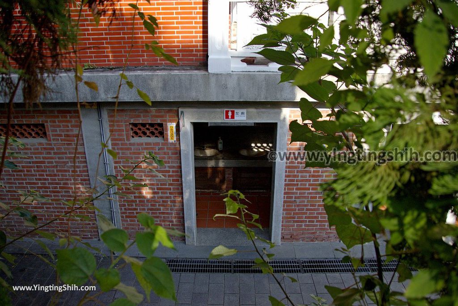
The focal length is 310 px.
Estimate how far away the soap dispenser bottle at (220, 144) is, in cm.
748.8
